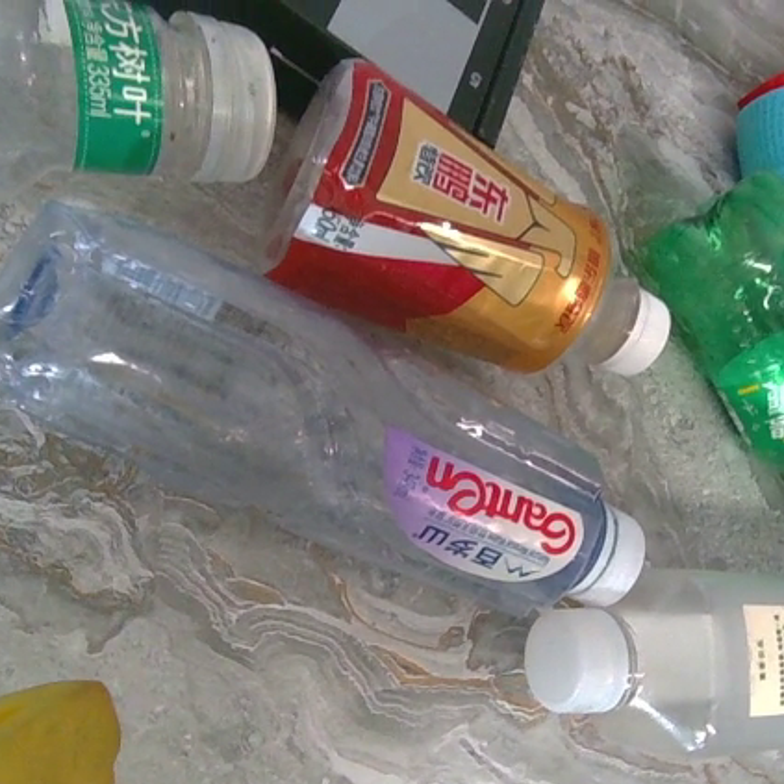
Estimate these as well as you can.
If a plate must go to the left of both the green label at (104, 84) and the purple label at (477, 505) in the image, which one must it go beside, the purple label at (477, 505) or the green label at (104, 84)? The green label.
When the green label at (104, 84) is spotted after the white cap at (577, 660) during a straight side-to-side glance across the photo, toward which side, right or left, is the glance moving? Left.
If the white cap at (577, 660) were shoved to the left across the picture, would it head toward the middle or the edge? The middle.
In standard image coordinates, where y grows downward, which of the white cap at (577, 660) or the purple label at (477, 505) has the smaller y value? The purple label.
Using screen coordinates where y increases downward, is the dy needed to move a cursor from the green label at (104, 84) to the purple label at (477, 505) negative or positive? Positive.
